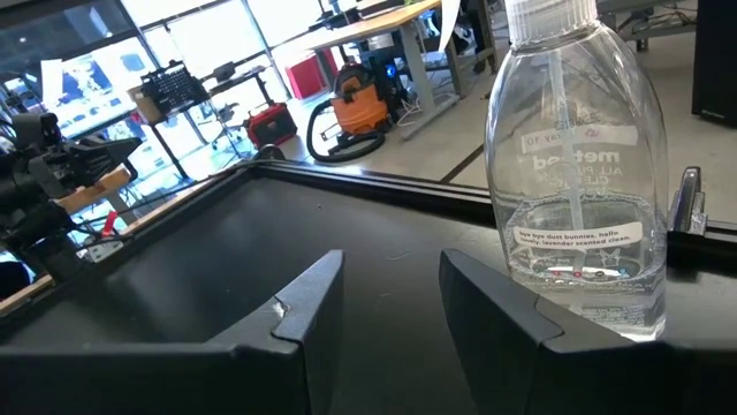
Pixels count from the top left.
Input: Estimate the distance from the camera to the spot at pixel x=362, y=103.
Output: Maybe 334.6 centimeters.
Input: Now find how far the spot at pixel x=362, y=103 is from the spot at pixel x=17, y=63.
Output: It's about 317.7 centimeters.
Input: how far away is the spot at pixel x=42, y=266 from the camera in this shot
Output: The depth is 63.1 centimeters.
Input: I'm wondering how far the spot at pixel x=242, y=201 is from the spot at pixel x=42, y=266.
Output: Roughly 34.6 centimeters in a straight line.
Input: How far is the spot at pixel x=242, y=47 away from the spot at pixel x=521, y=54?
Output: It comes to 452.3 centimeters.
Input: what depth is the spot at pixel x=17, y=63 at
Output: It's 340.6 centimeters away.
